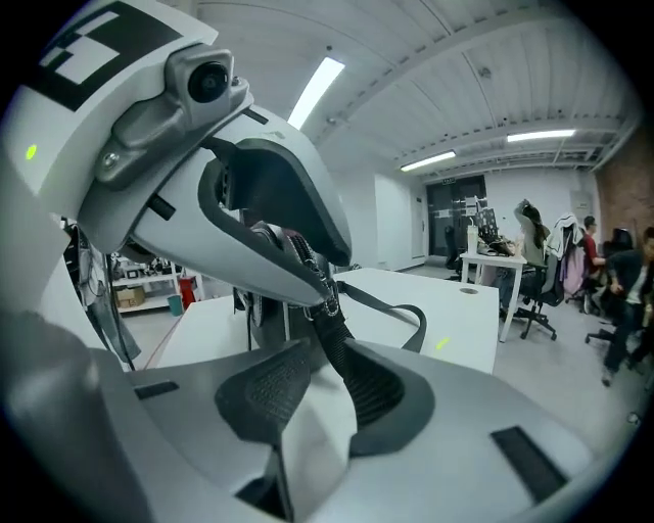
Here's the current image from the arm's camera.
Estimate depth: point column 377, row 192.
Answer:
That's 3.012 m.
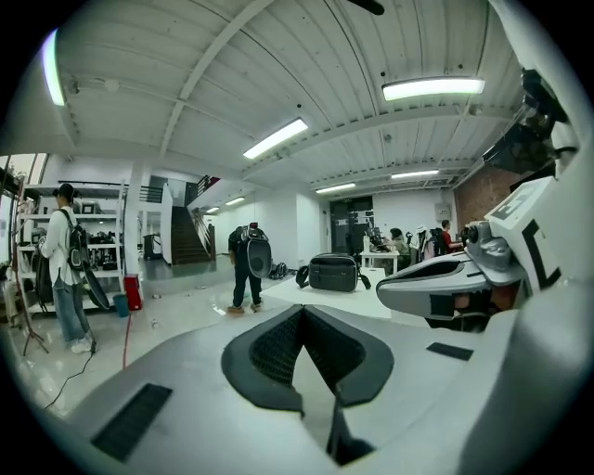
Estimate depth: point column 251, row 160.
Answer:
That's 2.850 m.
